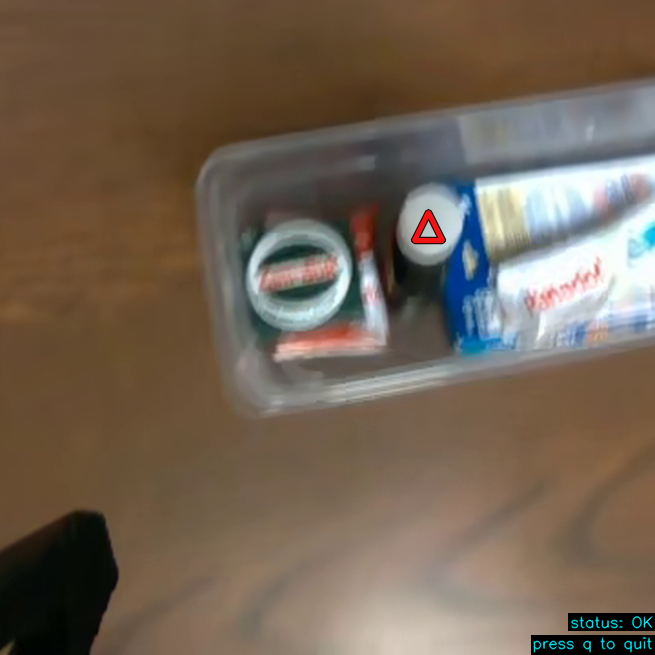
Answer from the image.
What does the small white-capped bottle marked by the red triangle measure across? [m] about 0.029 m
